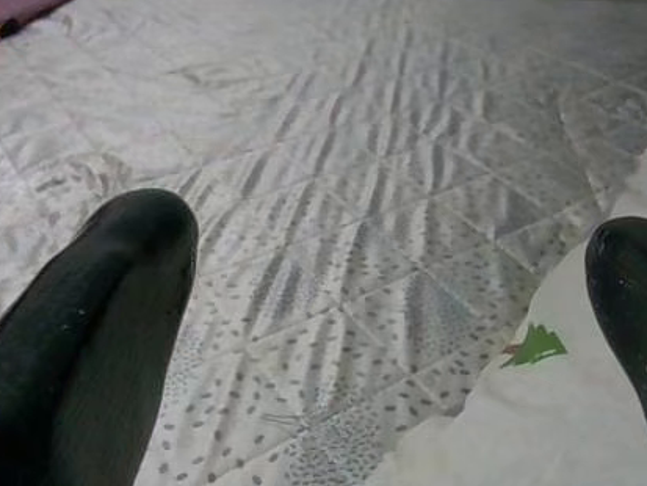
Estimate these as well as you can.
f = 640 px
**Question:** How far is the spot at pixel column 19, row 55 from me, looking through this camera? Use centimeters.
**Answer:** 107.5 centimeters.

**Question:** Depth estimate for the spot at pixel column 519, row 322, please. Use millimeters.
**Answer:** 591 millimeters.

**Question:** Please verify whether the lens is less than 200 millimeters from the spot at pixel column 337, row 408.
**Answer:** Nope.

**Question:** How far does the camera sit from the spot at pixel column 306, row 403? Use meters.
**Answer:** 0.522 meters.

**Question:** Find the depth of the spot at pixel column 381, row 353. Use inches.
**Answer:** 22.1 inches.

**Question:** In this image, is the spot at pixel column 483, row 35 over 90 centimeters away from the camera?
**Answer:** Yep.

